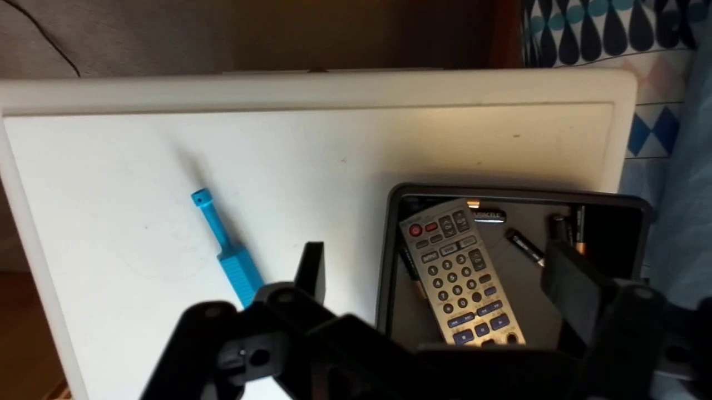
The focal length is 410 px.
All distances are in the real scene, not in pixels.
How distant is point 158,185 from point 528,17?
0.37 metres

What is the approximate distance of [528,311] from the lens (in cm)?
30.5

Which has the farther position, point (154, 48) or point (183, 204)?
point (154, 48)

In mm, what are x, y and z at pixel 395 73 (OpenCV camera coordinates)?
(25, -88, 279)

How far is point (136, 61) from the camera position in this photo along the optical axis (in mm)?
892

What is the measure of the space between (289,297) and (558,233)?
23.0 centimetres

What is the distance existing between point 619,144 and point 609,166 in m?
0.02

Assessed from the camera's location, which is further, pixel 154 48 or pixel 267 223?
pixel 154 48

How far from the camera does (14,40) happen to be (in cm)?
89.5

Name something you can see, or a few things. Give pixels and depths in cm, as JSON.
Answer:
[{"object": "batteries", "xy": [524, 248], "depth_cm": 28.7}]

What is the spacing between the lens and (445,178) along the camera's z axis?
29.8 centimetres

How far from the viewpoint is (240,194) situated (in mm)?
297

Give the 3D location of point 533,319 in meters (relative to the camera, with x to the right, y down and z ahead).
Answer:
(0.131, 0.088, 0.306)

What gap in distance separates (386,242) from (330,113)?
0.10m

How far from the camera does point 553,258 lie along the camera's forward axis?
153mm

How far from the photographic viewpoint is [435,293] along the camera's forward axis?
0.26 meters

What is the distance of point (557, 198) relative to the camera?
265 mm
